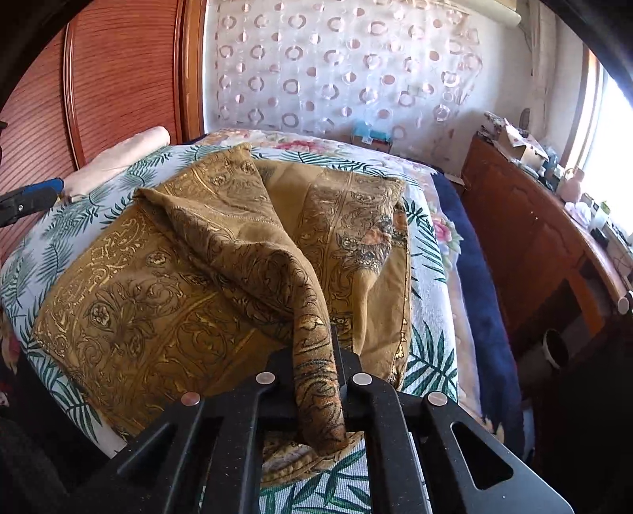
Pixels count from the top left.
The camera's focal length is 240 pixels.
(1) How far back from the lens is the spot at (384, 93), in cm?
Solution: 147.2 cm
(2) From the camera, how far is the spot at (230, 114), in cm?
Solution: 180.2 cm
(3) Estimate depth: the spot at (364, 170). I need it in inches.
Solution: 15.0 in
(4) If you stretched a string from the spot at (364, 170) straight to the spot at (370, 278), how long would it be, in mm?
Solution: 278 mm
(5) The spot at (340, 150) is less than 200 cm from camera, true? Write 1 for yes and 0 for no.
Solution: 1
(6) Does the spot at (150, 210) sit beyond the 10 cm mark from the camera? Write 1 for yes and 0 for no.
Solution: 1
